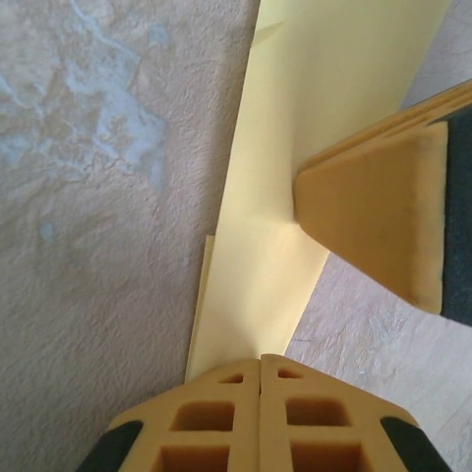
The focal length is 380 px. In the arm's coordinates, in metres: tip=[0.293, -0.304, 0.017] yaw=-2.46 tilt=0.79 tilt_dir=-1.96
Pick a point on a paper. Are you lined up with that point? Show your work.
Paper: pixel (284, 167)
Where the gripper would land, going straight down: (251, 370)
Offset right in the picture ≈ 0.008 m
Offset up in the picture ≈ 0.051 m
Picture right, in the arm's axes = (cos(yaw), sin(yaw)) = (cos(-2.46), sin(-2.46)) = (-0.777, -0.630)
Picture up, in the arm's axes = (-sin(yaw), cos(yaw)) = (0.630, -0.777)
Move = offset right · picture right + offset up · picture up = 0.008 · (-0.777, -0.630) + 0.051 · (0.630, -0.777) = (0.026, -0.045) m
Goal = tip + move = (0.293, -0.304) + (0.026, -0.045) = (0.319, -0.349) m
Length of the move = √(0.026² + (-0.045)²) = 0.052 m
Lined up (within 0.02 m)? 0.052 ≥ 0.02, so no
